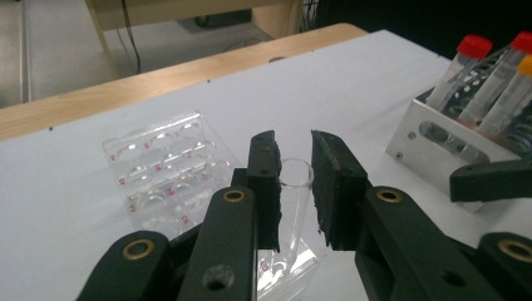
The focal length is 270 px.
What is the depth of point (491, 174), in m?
0.15
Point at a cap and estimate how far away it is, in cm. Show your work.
Pixel: (476, 45)
Opposite edges: (462, 40), (487, 52)
Span in the image = √((487 - 462)² + (52 - 40)²) = 28 px
Actual span ≈ 2.1 cm
Depth = focal length · actual span / span in the image = 270 · 2.1 / 28 = 20.2 cm
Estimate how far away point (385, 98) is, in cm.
38.6
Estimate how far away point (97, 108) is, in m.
0.37
